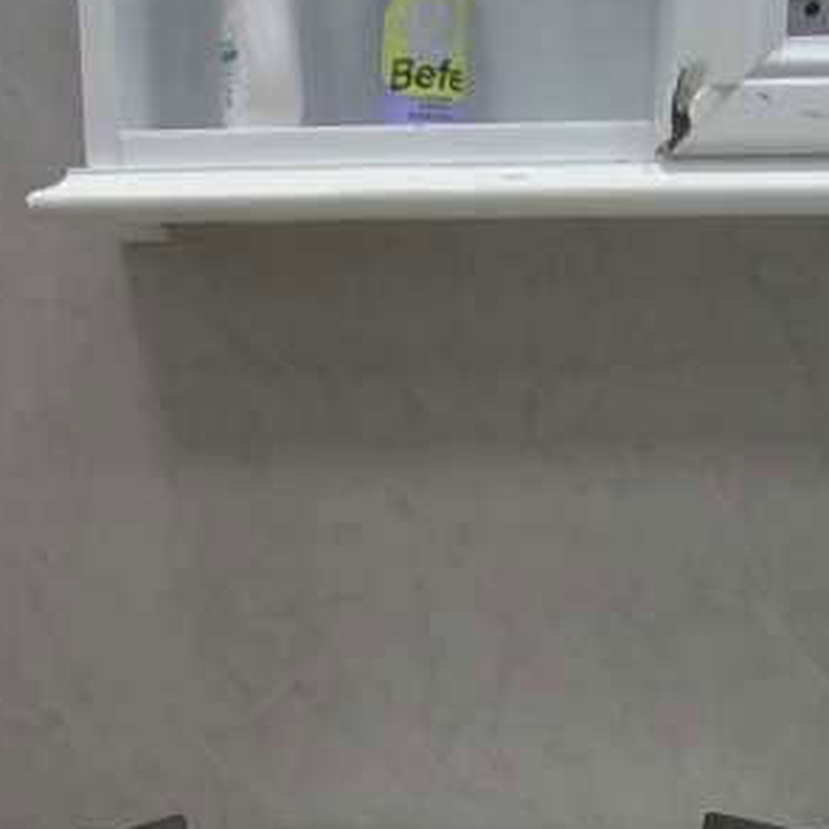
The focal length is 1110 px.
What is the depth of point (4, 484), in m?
0.67
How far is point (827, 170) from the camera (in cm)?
48.6
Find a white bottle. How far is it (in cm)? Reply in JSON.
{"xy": [262, 63], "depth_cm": 52.9}
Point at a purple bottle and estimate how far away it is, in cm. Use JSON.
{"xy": [425, 12], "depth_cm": 51.9}
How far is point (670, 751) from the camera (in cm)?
66.5
